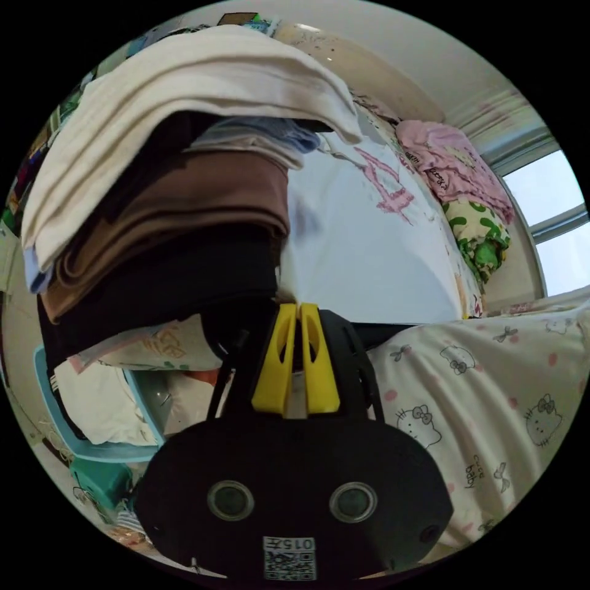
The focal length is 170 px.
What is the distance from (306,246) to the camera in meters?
0.323

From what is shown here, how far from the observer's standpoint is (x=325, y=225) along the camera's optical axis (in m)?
0.352

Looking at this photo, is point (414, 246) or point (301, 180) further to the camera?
point (414, 246)

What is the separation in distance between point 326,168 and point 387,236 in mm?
261

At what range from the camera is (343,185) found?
40.7cm

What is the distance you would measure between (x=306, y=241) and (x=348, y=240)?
11.2 centimetres

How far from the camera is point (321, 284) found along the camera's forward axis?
325mm

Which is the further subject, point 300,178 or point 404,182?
point 404,182

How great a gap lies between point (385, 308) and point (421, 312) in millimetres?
181

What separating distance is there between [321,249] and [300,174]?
0.670 ft

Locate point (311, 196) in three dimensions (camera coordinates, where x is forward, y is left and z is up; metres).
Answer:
(0.351, -0.035, 0.239)

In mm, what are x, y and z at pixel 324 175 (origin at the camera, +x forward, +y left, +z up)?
(385, -76, 335)

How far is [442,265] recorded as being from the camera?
0.599 metres

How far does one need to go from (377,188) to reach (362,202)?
143 millimetres

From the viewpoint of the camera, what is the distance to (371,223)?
420 mm

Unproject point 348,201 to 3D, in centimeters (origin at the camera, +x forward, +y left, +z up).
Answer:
(40.1, -13.8, 26.4)

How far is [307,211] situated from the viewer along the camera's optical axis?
0.338m

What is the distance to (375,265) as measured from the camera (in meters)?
0.397

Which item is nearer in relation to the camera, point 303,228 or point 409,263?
point 303,228

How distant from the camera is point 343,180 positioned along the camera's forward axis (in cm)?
41.2

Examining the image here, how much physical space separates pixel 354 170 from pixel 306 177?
225 millimetres
